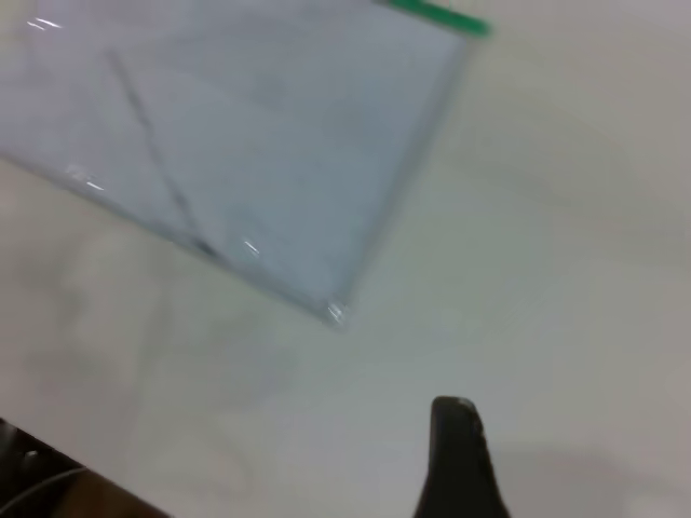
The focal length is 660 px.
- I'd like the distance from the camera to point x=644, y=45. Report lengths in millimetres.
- About 450 mm
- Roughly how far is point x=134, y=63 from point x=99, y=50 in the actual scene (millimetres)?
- About 30 mm
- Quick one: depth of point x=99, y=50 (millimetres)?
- About 488 mm
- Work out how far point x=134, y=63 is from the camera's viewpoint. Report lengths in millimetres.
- About 483 mm
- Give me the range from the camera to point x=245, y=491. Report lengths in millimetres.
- About 398 mm
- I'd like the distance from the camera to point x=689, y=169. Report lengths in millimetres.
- About 424 mm
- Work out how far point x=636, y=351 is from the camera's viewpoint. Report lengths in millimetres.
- About 398 mm
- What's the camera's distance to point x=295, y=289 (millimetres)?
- About 428 mm
